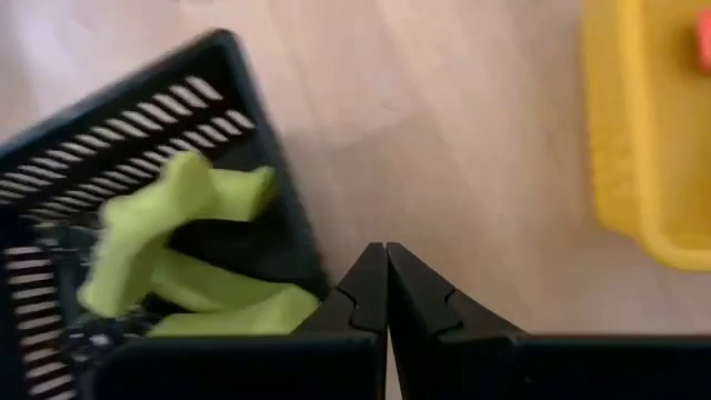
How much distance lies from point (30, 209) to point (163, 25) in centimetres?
11.3

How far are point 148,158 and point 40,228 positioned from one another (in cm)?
7.9

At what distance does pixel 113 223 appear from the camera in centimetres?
11.7

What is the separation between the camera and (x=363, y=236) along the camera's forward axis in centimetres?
15.5

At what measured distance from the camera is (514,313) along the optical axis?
138 millimetres

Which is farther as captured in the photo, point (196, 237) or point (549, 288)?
point (196, 237)

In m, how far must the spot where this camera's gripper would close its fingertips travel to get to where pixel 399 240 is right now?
0.043

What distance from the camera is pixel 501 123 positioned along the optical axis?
0.149m

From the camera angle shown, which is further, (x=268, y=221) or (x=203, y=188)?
(x=268, y=221)

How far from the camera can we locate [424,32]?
16.1cm

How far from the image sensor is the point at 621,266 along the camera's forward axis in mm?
133

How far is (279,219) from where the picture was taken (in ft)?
0.530

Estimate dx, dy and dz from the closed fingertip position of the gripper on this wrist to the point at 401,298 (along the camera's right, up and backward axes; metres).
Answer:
(0.000, -0.004, 0.029)

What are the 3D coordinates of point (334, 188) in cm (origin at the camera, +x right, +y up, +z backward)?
(-0.9, 0.4, -16.0)

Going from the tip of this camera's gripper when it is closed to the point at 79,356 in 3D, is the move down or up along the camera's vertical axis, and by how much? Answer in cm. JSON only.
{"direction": "down", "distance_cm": 5.9}

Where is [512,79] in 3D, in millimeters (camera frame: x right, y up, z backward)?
(66, 49, -150)

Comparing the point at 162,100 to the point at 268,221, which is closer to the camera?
the point at 162,100

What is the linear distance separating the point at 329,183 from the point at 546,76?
0.101 metres

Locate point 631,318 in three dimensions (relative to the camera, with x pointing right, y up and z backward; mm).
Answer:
(101, -44, -130)

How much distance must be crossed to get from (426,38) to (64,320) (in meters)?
0.223

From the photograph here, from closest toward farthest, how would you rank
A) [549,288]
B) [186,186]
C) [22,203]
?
[186,186], [549,288], [22,203]

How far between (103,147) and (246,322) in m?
0.089

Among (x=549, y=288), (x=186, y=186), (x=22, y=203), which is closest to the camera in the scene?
(x=186, y=186)

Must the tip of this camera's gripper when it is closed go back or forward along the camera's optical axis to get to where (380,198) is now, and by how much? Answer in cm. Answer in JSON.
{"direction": "forward", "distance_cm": 4.6}

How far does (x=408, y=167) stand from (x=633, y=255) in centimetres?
9.0

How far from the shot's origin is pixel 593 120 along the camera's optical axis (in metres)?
0.135

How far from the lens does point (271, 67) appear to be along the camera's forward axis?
175 millimetres
